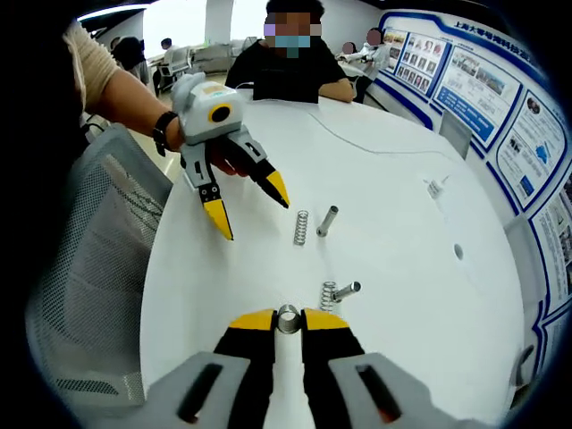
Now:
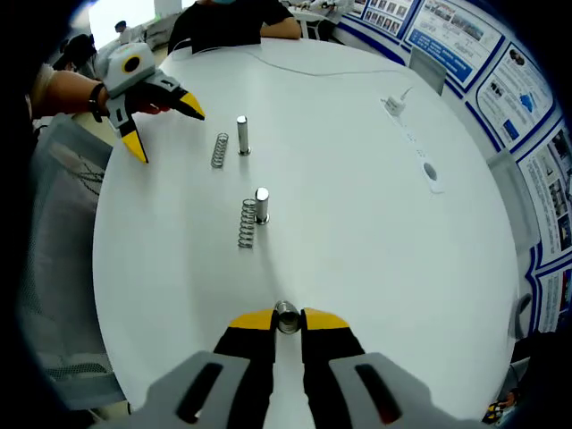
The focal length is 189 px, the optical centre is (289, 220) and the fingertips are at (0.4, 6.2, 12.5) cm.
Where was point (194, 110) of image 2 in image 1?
[279, 195]
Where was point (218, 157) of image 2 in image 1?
[300, 235]
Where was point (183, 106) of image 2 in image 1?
[267, 185]
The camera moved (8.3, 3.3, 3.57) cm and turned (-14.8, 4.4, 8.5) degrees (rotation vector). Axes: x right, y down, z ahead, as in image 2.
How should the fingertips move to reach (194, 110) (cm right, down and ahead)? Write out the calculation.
Match in image 1: (279, 195)
Lens distortion: too large to triangulate
Depth ≈ 18.9 cm
Right of the camera ≈ -12.1 cm
Down from the camera ≈ -14.2 cm
Offset = (right, down, depth) - fingertips = (-12.1, -14.2, 18.9) - (0.4, 6.2, 12.5) = (-12.5, -20.4, 6.4) cm
Would closing now pinch that exact spot? no
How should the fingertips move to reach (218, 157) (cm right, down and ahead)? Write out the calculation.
Match in image 1: (300, 235)
Lens distortion: too large to triangulate
Depth ≈ 22.4 cm
Right of the camera ≈ -9.2 cm
Down from the camera ≈ -8.2 cm
Offset = (right, down, depth) - fingertips = (-9.2, -8.2, 22.4) - (0.4, 6.2, 12.5) = (-9.6, -14.4, 9.9) cm
Would closing now pinch that exact spot? no
